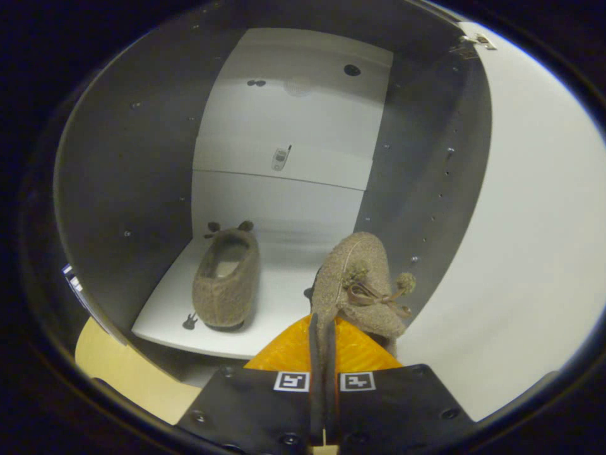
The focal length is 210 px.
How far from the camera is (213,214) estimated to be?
387 mm

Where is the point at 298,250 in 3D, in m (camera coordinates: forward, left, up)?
(0.397, 0.010, -0.051)

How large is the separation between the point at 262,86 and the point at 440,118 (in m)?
0.30

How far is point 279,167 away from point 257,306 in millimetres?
272

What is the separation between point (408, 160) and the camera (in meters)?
0.26

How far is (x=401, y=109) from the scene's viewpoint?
27.2cm

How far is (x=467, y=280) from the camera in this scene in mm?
143

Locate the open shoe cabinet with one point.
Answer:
(126, 189)

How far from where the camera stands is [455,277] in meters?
0.16

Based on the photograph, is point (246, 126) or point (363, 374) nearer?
point (363, 374)

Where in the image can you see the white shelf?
(170,316)

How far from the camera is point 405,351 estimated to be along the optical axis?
0.19m

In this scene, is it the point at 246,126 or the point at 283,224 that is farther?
the point at 283,224

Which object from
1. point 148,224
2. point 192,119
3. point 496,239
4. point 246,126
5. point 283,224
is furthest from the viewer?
point 283,224

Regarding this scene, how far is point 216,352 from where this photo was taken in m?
0.15

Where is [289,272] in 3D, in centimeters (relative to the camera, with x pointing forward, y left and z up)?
(32.1, 2.2, -8.0)

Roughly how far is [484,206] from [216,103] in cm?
43.6

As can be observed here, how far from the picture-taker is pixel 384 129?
1.088ft

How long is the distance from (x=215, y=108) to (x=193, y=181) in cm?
16.3
